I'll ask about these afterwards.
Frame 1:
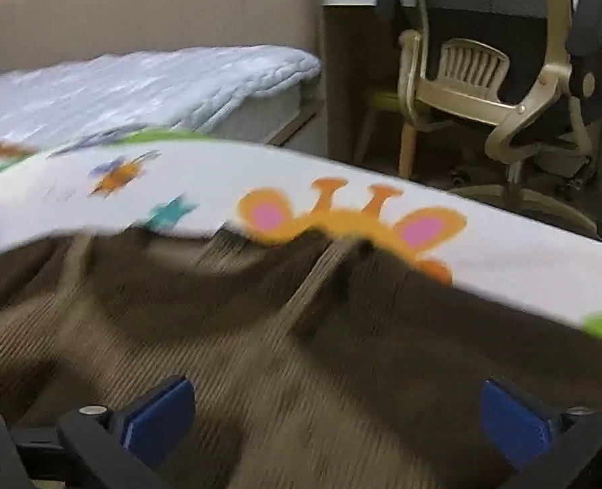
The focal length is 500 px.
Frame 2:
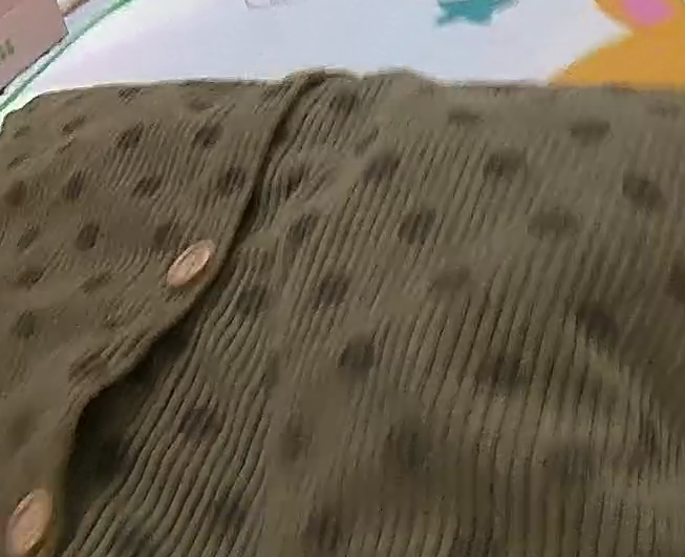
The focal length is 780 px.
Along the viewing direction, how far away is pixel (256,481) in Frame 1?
19 cm.

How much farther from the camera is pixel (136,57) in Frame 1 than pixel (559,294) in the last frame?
122 cm.

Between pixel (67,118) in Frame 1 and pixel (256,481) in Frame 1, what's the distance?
84 cm.

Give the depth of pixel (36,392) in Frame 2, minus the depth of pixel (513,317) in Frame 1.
-6 cm.

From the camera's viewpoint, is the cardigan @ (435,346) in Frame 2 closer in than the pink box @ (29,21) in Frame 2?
Yes.

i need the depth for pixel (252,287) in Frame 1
31 cm.

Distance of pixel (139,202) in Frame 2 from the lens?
23 cm.

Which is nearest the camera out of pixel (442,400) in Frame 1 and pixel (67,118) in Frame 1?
Pixel (442,400) in Frame 1.

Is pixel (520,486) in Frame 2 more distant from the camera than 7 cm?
Yes.

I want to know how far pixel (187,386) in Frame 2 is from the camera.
18 cm.

